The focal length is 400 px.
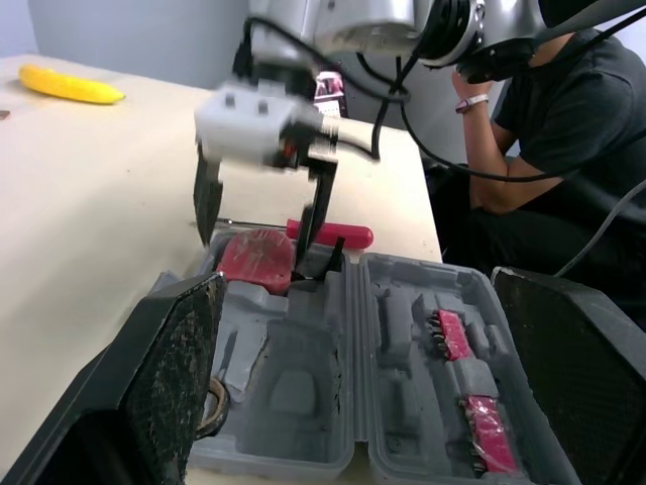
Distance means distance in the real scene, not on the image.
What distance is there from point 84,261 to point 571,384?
0.356 metres

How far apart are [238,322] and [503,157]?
77.9cm

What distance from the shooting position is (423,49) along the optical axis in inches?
11.18

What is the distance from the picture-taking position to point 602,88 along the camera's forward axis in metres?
0.720

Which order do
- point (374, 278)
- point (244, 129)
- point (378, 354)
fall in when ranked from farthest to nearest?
point (374, 278) > point (378, 354) > point (244, 129)

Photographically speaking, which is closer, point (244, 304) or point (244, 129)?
point (244, 129)

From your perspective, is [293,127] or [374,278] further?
[374,278]

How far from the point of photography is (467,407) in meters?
0.237

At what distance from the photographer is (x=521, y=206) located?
85.6cm

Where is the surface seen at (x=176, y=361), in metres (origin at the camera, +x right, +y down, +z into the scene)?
(-0.026, 0.020, 0.070)

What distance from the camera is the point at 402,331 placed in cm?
28.7

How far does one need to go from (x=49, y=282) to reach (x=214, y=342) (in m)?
0.281

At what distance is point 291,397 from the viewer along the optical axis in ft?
0.788

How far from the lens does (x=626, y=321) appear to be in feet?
0.218

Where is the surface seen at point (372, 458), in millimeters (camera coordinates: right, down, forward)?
(24, 109, 202)

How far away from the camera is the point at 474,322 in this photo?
0.311 m

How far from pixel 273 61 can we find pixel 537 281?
0.693 ft

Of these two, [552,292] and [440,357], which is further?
[440,357]

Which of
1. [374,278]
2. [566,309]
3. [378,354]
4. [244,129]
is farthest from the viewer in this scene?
[374,278]

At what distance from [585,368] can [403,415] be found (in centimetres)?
19.1

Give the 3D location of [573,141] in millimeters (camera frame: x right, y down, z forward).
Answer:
(478, -201, 754)

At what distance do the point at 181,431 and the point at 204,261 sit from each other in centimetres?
25.7

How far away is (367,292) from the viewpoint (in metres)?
0.313
